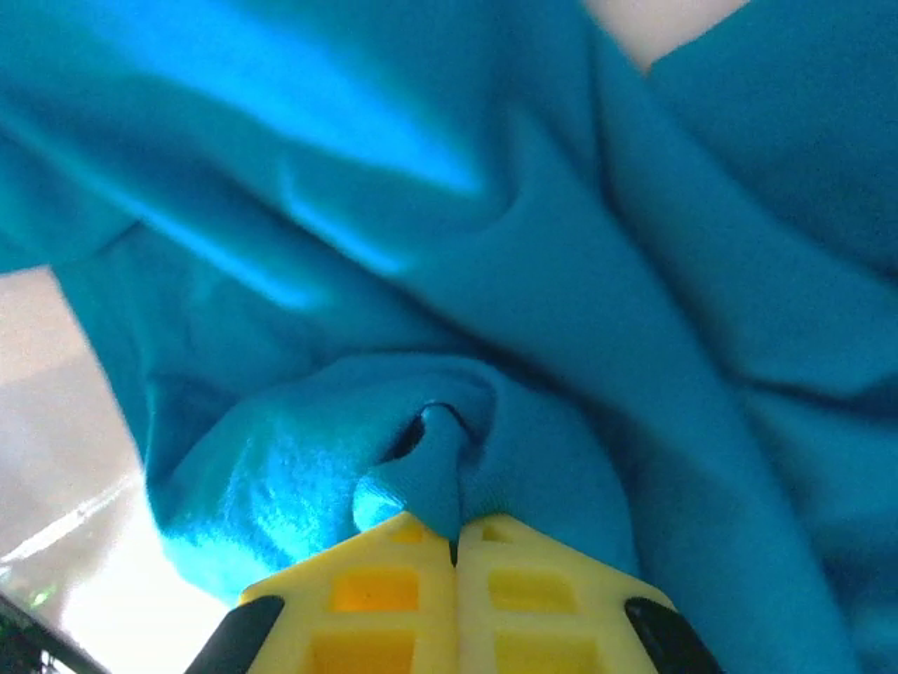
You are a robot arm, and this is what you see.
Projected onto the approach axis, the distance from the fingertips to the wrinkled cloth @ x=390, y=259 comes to 46 millimeters.
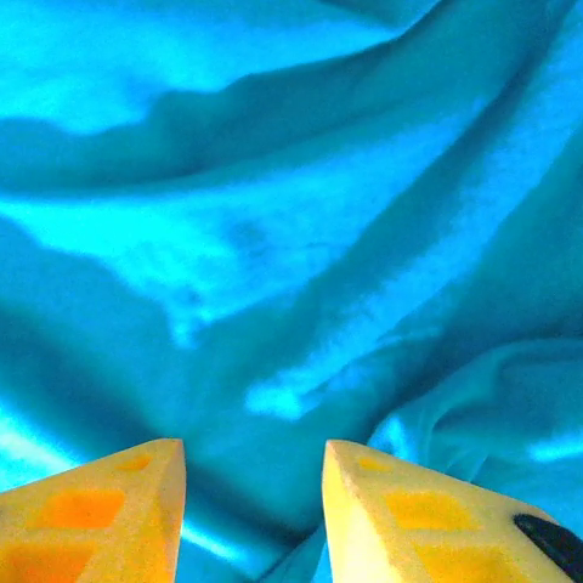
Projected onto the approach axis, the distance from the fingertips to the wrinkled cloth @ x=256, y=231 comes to 49 millimeters.
